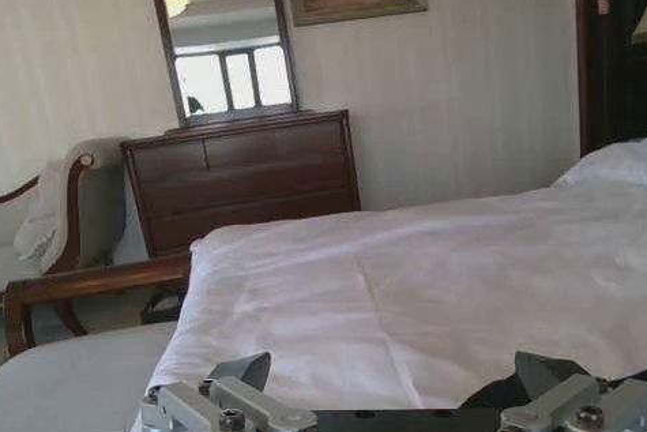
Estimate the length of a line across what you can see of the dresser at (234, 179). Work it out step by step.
True size ≈ 113.0 cm
Opposite edges: (137, 200), (351, 155)
Apparent size = √((351 - 137)² + (200 - 155)²) = 219 px
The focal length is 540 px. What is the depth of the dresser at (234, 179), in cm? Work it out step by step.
Distance from the camera = focal length · true size / apparent size = 540 · 113.0 / 219 = 278.6 cm
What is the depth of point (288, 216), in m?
2.880
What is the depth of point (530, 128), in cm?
346.1
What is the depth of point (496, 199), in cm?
138.8
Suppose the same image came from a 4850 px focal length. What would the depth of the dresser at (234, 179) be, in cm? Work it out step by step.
Distance from the camera = focal length · true size / apparent size = 4850 · 113.0 / 219 = 2502.5 cm
